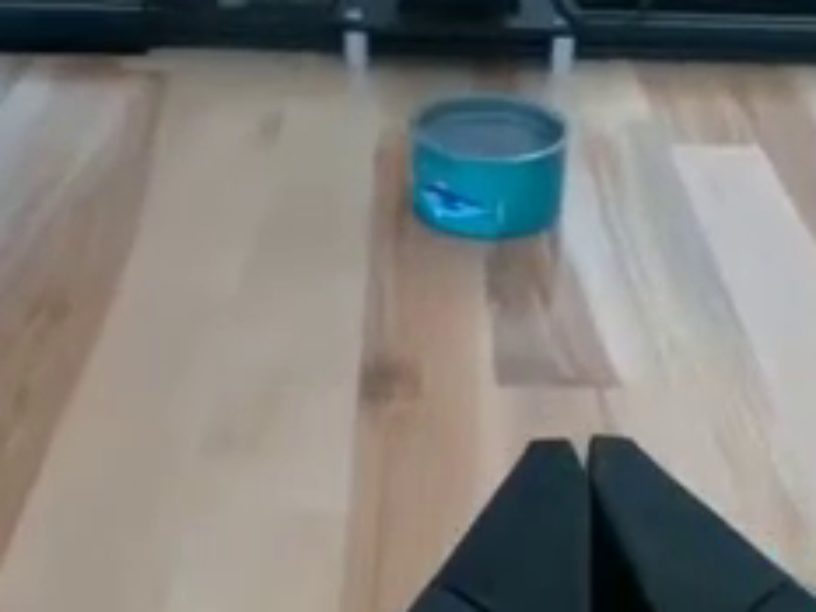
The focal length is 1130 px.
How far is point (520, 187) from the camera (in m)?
0.440
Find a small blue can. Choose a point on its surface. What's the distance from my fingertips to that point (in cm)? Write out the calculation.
Where the fingertips would meet: at (554, 499), depth ≈ 10.9 cm
Small blue can: at (485, 138), depth ≈ 45.9 cm
Ahead = object depth - fingertip depth = 45.9 - 10.9 = 35.0 cm
Right of the fingertips ≈ 0.6 cm
Down from the fingertips ≈ -8.7 cm
Distance = √(ahead² + right² + down²) = √(35.0² + 0.6² + (-8.7)²) = 36.1 cm
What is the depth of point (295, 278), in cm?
42.1
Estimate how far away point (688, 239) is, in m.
0.454
